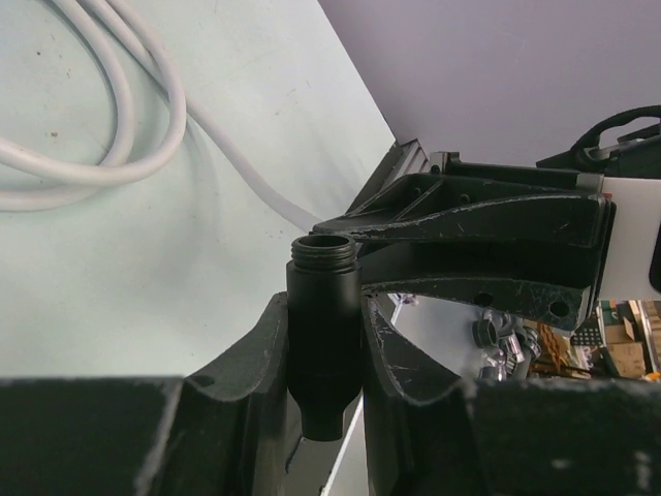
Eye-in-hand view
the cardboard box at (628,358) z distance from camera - 3594 mm.
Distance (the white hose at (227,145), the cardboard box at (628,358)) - 4331 mm.
